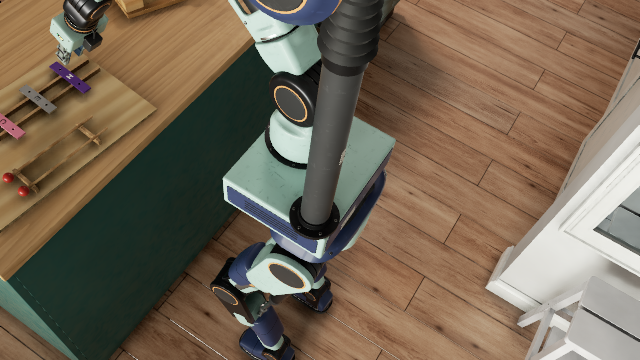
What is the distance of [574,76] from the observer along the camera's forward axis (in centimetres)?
274.1

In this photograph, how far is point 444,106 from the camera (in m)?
2.56

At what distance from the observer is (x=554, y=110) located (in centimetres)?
261.3

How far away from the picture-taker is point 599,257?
1.69 m

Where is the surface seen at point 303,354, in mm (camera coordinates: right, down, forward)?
(-54, 575, 1922)

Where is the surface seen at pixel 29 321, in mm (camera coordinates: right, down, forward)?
(-824, 401, 1653)

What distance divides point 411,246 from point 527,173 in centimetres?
63.0

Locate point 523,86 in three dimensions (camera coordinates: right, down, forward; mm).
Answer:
(933, -429, 2673)

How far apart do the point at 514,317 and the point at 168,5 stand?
1538mm

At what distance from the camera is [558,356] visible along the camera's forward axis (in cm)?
159.1

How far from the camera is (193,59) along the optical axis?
4.825ft

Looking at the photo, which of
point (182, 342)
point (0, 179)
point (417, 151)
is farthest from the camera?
point (417, 151)

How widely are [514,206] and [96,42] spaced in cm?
171.1

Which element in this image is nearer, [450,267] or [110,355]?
[110,355]

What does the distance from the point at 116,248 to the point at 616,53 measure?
2.52 m

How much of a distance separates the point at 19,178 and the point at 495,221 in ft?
5.53

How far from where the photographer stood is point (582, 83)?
8.928 ft

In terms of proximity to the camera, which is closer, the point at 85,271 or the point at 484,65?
the point at 85,271

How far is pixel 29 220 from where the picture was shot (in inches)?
47.00

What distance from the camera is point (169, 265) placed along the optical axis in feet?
6.20

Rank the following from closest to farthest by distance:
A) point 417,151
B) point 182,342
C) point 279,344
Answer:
point 279,344 → point 182,342 → point 417,151

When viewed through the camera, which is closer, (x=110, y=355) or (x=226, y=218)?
(x=110, y=355)

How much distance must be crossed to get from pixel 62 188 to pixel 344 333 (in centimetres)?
108.9
